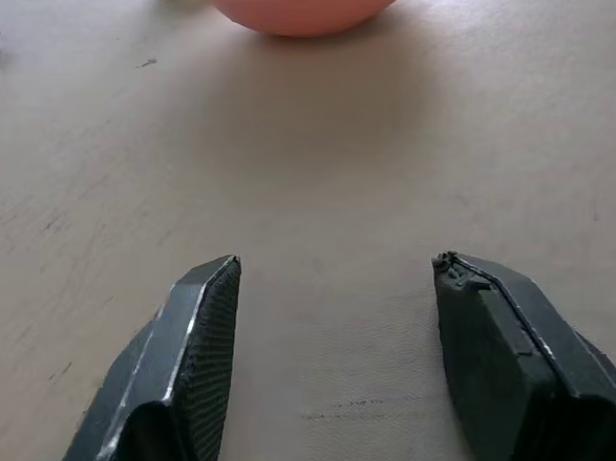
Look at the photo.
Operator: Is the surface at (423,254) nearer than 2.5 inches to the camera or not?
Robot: No.
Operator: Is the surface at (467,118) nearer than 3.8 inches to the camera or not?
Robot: No.
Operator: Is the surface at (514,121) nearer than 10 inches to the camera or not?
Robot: Yes.
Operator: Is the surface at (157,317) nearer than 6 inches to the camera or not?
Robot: Yes.
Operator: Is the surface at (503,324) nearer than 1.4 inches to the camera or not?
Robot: No.
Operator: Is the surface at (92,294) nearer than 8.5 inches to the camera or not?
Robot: Yes.
